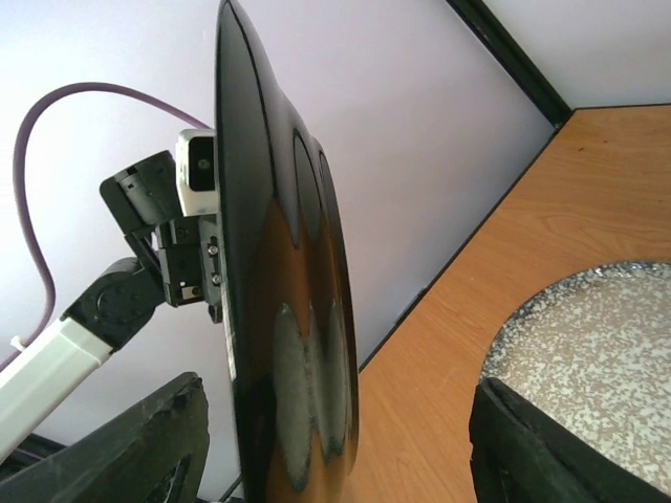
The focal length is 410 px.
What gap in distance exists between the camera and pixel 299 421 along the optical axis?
8.3 cm

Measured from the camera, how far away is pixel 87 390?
70.4 centimetres

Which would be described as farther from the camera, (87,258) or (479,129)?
(479,129)

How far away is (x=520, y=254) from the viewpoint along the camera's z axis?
0.583 m

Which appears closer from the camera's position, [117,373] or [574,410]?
[574,410]

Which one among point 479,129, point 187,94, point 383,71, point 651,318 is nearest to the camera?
point 651,318

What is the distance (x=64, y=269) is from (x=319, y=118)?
18.00 inches

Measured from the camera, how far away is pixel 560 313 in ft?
1.520

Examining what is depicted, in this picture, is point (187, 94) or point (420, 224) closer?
point (187, 94)

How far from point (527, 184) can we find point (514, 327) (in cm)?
27.6

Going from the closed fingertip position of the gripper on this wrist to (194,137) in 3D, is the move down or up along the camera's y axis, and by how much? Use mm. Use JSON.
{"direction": "up", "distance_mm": 111}

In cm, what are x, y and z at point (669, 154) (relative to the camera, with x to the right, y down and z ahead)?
(39.9, -11.4, 48.5)

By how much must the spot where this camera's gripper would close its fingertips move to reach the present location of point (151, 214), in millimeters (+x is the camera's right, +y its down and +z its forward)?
(-162, -63, 261)

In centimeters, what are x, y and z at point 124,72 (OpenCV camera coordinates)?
(-29.3, -24.5, 56.4)

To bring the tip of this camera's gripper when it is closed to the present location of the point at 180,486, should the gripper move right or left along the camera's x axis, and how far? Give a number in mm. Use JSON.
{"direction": "left", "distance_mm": 32}

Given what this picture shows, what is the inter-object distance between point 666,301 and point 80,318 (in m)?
0.538

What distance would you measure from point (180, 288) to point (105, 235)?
39.4cm

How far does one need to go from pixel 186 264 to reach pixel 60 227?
1.376 feet

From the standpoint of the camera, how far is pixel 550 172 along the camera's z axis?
0.633 meters

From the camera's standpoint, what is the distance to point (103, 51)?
55.1 cm

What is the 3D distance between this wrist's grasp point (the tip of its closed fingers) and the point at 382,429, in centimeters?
55.4

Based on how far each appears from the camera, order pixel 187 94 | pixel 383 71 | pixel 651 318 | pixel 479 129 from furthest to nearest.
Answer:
pixel 479 129
pixel 383 71
pixel 187 94
pixel 651 318

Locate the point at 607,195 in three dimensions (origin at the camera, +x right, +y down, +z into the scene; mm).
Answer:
(350, -69, 521)

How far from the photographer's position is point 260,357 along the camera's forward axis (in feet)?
0.223

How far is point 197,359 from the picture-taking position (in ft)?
2.402

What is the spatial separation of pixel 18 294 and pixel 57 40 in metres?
0.371

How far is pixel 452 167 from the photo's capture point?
2.399 ft
